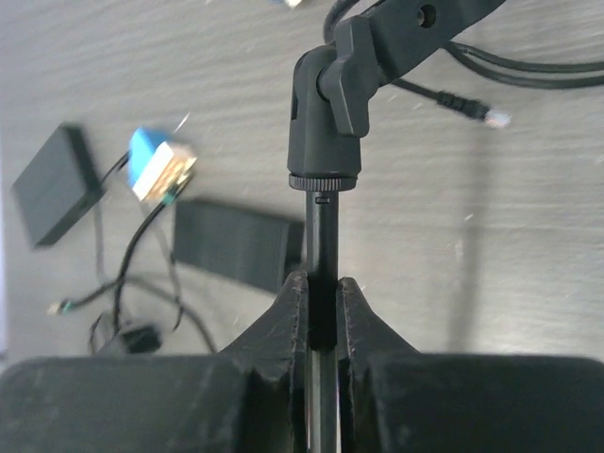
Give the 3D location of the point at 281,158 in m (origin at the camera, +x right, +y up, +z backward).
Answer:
(-0.017, 0.061, -0.370)

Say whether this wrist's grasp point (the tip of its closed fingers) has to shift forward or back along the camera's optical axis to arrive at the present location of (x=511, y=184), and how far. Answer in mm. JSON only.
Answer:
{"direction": "forward", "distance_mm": 116}

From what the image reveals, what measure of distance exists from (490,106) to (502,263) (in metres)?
0.108

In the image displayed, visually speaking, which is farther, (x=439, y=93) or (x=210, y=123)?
(x=210, y=123)

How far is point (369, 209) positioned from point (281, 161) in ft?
0.316

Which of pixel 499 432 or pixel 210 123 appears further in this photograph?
pixel 210 123

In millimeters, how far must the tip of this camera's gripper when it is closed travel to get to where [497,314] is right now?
184

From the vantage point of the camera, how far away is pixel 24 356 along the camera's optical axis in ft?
2.235

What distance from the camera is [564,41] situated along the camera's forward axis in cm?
24.2

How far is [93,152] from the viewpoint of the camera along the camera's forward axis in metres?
0.532

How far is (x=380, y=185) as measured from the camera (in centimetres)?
31.8

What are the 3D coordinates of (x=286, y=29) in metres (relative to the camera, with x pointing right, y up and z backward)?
(-0.013, 0.171, -0.358)

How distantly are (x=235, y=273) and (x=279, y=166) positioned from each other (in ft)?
0.344

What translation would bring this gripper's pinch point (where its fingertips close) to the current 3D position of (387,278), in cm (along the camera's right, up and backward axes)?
(5.9, -2.2, -17.1)

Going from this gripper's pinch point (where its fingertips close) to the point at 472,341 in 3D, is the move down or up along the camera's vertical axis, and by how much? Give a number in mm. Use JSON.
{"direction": "down", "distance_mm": 63}

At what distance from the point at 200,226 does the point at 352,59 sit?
0.308 m

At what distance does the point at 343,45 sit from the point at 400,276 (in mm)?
226

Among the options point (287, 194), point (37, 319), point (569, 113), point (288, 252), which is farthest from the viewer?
point (37, 319)

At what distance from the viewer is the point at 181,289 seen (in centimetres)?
45.8

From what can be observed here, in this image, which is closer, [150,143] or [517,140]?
[517,140]

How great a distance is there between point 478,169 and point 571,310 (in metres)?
0.111

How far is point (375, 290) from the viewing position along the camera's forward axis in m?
0.326

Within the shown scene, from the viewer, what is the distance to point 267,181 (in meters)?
0.381

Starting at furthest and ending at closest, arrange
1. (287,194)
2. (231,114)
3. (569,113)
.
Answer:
(231,114) > (287,194) > (569,113)

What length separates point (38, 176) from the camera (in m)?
0.564

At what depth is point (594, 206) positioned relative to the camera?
0.238 m

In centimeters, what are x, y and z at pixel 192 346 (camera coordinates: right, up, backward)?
(-11.8, -13.1, -45.3)
